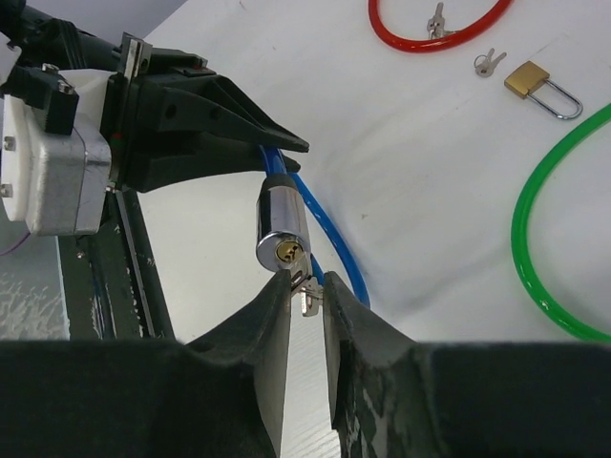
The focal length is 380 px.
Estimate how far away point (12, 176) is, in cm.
13.4
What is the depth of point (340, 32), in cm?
49.1
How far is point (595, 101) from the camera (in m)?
0.335
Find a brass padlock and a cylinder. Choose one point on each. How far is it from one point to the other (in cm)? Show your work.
Brass padlock: at (529, 76), depth ≈ 35.6 cm
Cylinder: at (283, 236), depth ≈ 16.7 cm
Offset across the image ≈ 27.1 cm
Depth offset = 35.6 − 16.7 = 18.9 cm
Total distance = √(offset across the image² + depth offset²) = √(27.1² + 18.9²) = 33.0 cm
